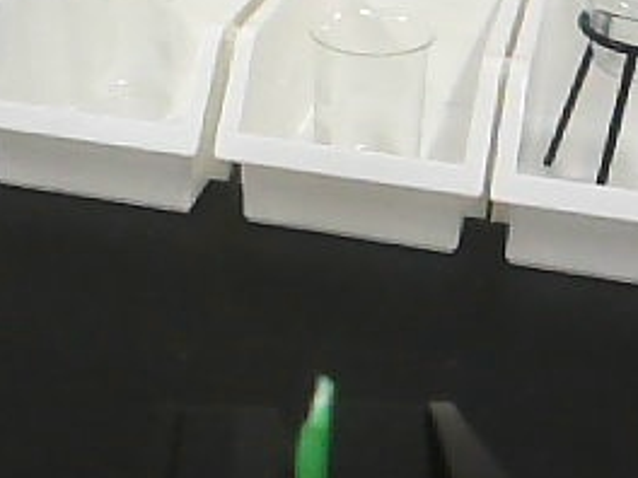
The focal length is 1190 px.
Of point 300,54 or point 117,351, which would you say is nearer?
point 117,351

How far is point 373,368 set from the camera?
23.73 inches

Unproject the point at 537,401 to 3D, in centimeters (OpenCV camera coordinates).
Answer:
(10.6, 7.9, 58.7)

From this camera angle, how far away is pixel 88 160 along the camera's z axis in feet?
2.348

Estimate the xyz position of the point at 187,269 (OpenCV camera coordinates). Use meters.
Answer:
(-0.074, 0.017, 0.674)

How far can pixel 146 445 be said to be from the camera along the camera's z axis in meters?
0.554

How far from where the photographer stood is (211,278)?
66.6 cm

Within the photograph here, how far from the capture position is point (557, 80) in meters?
0.767

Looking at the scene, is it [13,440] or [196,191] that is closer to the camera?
[13,440]

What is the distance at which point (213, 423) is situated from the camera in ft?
0.386

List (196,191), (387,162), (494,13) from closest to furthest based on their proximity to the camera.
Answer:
(387,162) < (196,191) < (494,13)

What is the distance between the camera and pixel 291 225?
713mm

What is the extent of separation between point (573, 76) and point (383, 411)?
690 mm

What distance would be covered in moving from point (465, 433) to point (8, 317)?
54.4 cm

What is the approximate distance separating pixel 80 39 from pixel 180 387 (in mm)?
313

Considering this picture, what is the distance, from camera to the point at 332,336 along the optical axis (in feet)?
2.050

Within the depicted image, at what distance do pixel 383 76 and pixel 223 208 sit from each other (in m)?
0.128

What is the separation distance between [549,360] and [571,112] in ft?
0.667

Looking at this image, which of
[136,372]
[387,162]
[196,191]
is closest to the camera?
[136,372]

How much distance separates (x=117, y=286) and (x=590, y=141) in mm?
300

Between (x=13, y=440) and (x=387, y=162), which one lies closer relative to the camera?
(x=13, y=440)

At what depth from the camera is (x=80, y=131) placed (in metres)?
0.685

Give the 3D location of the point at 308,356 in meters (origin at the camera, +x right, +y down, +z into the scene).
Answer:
(-0.005, 0.060, 0.610)
